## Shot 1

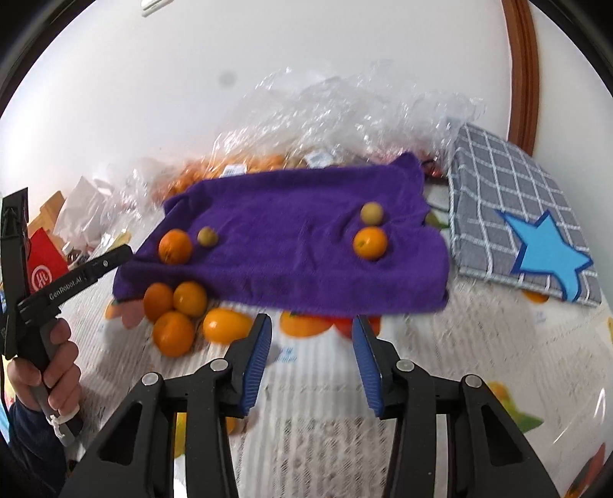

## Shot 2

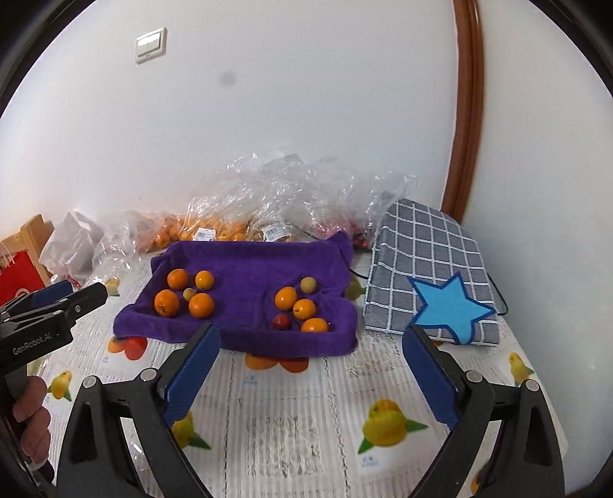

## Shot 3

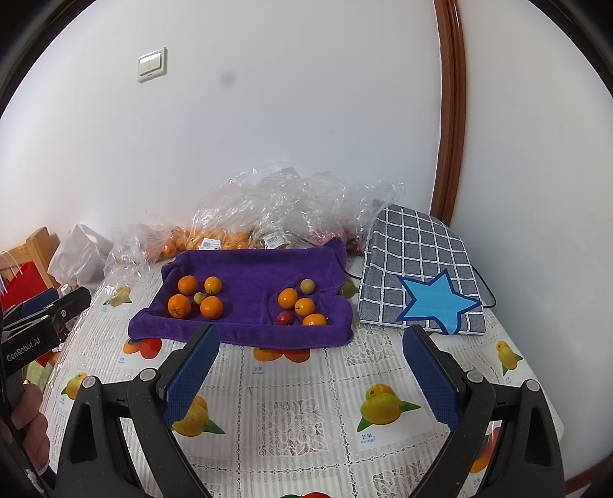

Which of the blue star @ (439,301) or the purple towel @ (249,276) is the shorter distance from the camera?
blue star
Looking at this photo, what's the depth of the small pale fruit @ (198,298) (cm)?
39.1
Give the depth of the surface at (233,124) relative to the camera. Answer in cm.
49.5
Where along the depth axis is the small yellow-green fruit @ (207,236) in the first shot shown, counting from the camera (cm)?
26.8
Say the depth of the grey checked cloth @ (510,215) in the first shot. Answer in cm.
22.4
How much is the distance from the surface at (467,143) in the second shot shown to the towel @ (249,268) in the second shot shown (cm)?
62.8
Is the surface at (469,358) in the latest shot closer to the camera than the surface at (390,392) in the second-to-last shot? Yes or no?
No.
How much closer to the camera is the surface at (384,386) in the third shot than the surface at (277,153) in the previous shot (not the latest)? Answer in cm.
23.0
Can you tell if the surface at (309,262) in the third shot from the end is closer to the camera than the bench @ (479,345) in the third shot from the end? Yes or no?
No.
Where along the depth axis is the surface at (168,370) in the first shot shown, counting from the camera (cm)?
16.9
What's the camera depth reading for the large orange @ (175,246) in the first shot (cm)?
24.0
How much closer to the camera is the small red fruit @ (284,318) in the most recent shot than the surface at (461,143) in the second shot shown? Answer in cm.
11.6
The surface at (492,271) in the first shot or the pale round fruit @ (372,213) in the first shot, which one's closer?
surface at (492,271) in the first shot
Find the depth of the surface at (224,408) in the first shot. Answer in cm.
6.3
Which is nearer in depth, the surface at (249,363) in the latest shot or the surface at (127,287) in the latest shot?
surface at (249,363) in the latest shot
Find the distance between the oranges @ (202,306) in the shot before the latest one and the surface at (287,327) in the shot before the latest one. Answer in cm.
13.4
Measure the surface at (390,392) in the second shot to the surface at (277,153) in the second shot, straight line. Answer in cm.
51.9
